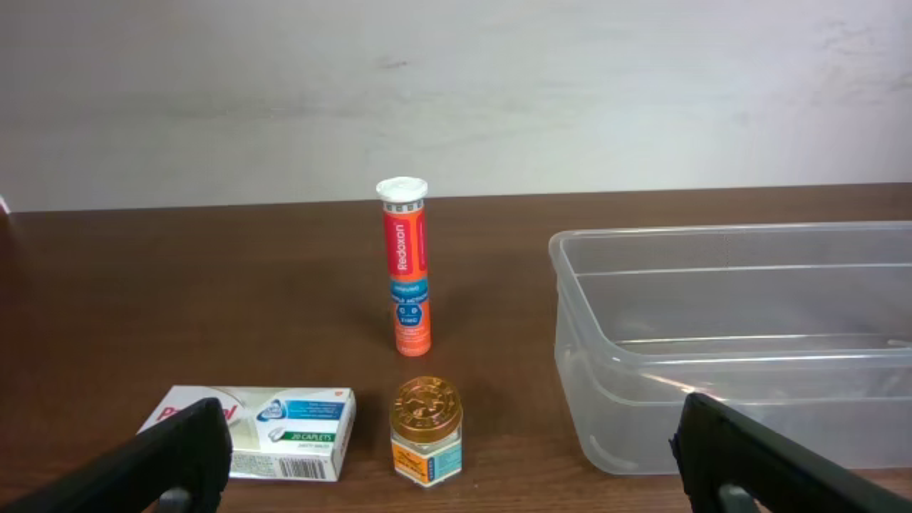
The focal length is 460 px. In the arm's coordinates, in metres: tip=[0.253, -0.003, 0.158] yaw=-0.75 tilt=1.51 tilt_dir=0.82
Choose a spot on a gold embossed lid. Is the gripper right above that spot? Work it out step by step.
Gold embossed lid: at (425, 415)
Going straight down, the gripper lands: below the picture
Error right in the picture ≈ -0.017 m
Error up in the picture ≈ 0.105 m
Picture right, in the arm's axes = (cos(yaw), sin(yaw)) = (cos(-0.75), sin(-0.75)) = (0.732, -0.682)
Picture up, in the arm's axes = (-sin(yaw), cos(yaw)) = (0.682, 0.732)
Move = error right × picture right + error up × picture up = -0.017 × (0.732, -0.682) + 0.105 × (0.682, 0.732) = (0.059, 0.088) m
Goal = tip + move = (0.253, -0.003) + (0.059, 0.088) = (0.312, 0.085) m
Distance to move = √(0.059² + 0.088²) = 0.106 m
Lined up (within 0.02 m)? 0.106 ≥ 0.02, so no
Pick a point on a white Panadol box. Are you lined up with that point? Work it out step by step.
White Panadol box: at (289, 422)
Going straight down, the gripper lands: below the picture
Error right in the picture ≈ -0.097 m
Error up in the picture ≈ 0.117 m
Picture right, in the arm's axes = (cos(yaw), sin(yaw)) = (cos(-0.75), sin(-0.75)) = (0.732, -0.682)
Picture up, in the arm's axes = (-sin(yaw), cos(yaw)) = (0.682, 0.732)
Move = error right × picture right + error up × picture up = -0.097 × (0.732, -0.682) + 0.117 × (0.682, 0.732) = (0.009, 0.152) m
Goal = tip + move = (0.253, -0.003) + (0.009, 0.152) = (0.262, 0.149) m
Distance to move = √(0.009² + 0.152²) = 0.152 m
Lined up (within 0.02 m)? 0.152 ≥ 0.02, so no
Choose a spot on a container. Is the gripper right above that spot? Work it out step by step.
Container: at (745, 314)
Going straight down, the gripper lands: below the picture
Error right in the picture ≈ 0.222 m
Error up in the picture ≈ 0.221 m
Picture right, in the arm's axes = (cos(yaw), sin(yaw)) = (cos(-0.75), sin(-0.75)) = (0.732, -0.682)
Picture up, in the arm's axes = (-sin(yaw), cos(yaw)) = (0.682, 0.732)
Move = error right × picture right + error up × picture up = 0.222 × (0.732, -0.682) + 0.221 × (0.682, 0.732) = (0.313, 0.010) m
Goal = tip + move = (0.253, -0.003) + (0.313, 0.010) = (0.566, 0.007) m
Distance to move = √(0.313² + 0.010²) = 0.313 m
Lined up (within 0.02 m)? 0.313 ≥ 0.02, so no
